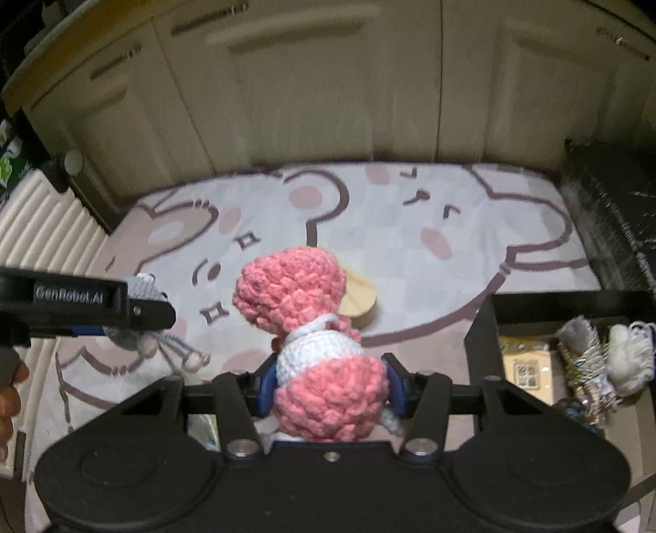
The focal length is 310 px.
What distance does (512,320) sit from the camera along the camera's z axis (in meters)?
0.218

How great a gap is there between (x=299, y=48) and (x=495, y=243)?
1.067 ft

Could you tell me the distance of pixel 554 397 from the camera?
201mm

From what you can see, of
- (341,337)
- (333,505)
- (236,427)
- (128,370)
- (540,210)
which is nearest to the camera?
(333,505)

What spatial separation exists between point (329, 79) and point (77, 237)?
1.537ft

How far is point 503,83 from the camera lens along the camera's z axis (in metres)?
0.280

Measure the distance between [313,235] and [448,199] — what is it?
17.3 centimetres

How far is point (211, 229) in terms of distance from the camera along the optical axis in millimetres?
381

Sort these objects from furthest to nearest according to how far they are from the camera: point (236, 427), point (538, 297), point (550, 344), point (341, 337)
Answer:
point (550, 344) > point (538, 297) > point (341, 337) > point (236, 427)

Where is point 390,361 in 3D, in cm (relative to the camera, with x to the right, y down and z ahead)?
(2.2, 3.1, 11.6)

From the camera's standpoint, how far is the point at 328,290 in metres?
0.136

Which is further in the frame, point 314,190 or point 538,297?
point 314,190

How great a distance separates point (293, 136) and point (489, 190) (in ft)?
0.916

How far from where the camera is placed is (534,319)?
0.216 metres

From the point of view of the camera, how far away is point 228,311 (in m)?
0.299

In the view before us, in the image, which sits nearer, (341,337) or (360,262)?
(341,337)

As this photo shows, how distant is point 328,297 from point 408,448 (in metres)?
0.088

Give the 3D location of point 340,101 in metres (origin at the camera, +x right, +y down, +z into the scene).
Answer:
(0.009, -0.235, 0.344)

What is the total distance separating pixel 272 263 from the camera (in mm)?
133

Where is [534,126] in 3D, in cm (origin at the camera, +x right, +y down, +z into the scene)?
(28.2, -22.0, 31.8)

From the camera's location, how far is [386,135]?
0.381m

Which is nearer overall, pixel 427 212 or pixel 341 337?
pixel 341 337

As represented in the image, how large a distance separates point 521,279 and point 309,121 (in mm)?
329
